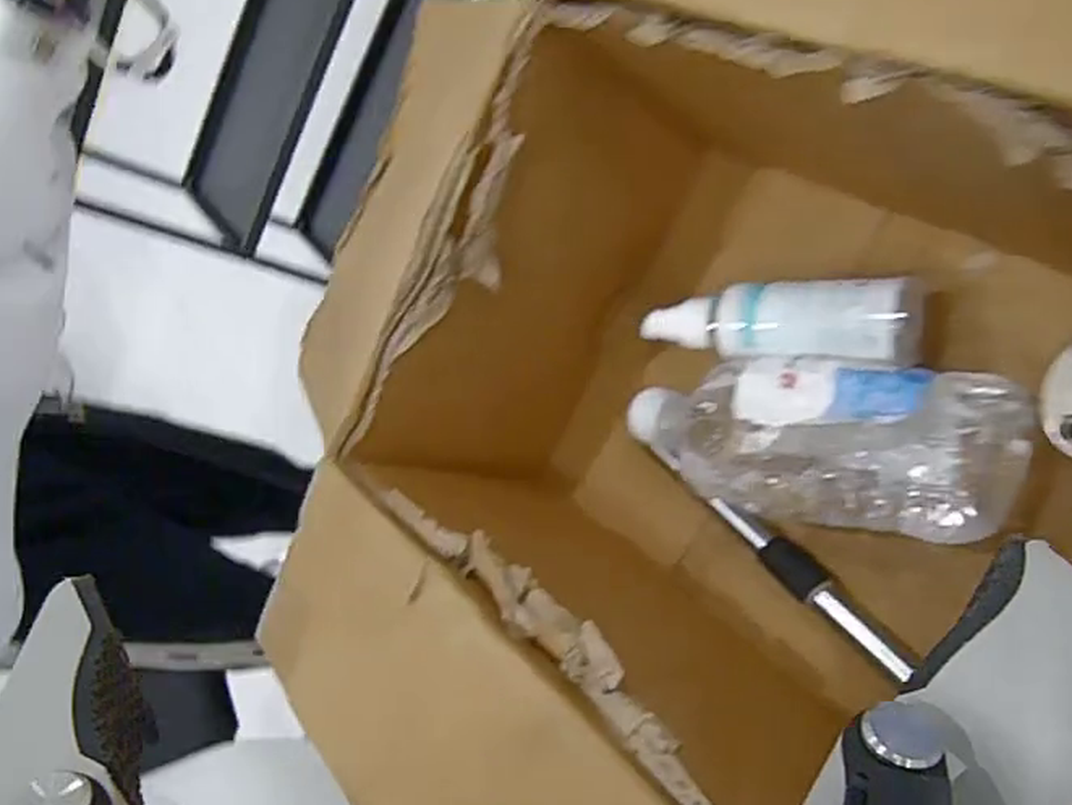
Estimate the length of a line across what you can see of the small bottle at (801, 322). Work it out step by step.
Physical size ≈ 14.7 cm
Edges: (642, 322), (923, 322)
Apparent size = 923 - 642 = 281 px
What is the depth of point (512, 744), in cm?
31.2
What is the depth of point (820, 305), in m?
0.355
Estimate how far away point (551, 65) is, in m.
0.347
